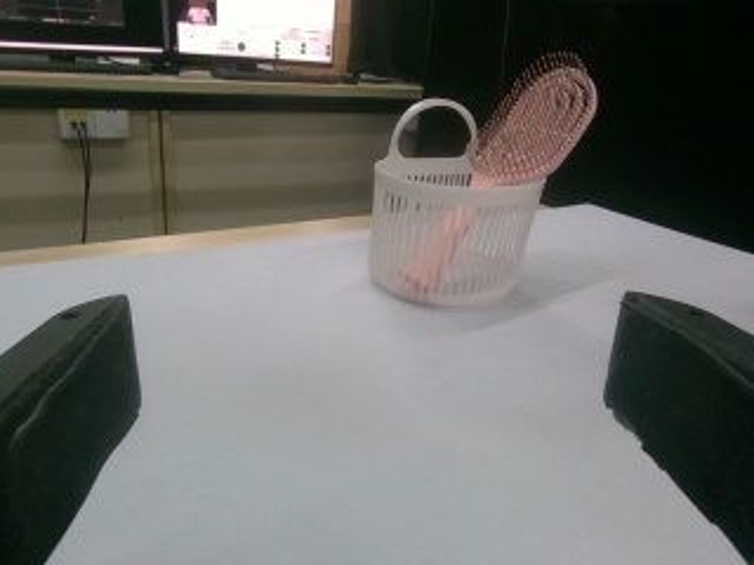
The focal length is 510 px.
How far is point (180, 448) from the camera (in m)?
0.23
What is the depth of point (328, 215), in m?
1.80
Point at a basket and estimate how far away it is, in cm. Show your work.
Position in the image: (451, 229)
Opposite edges: (376, 186), (528, 229)
Apparent span = √((528 - 376)² + (229 - 186)²) = 158 px
Real span ≈ 11.8 cm
Distance from the camera = focal length × real span / apparent span = 510 × 11.8 / 158 = 38.1 cm
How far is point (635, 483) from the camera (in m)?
0.23
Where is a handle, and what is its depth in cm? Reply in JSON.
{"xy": [430, 102], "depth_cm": 39.6}
